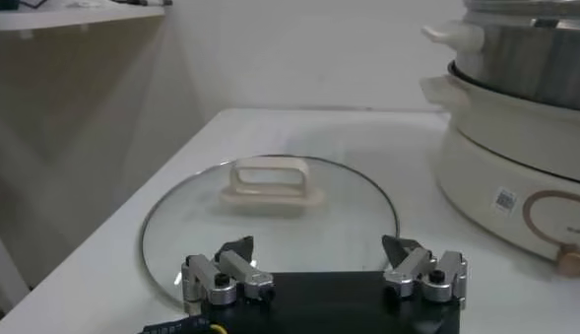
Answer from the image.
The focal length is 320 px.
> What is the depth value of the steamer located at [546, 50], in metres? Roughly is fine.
About 0.24 metres.
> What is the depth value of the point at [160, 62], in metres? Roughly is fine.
About 0.70 metres.
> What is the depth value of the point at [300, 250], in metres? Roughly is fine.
About 0.33 metres.
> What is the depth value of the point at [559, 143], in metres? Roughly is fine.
About 0.25 metres.
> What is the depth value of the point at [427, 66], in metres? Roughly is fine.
About 0.63 metres.
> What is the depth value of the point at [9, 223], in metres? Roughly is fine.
About 1.00 metres.
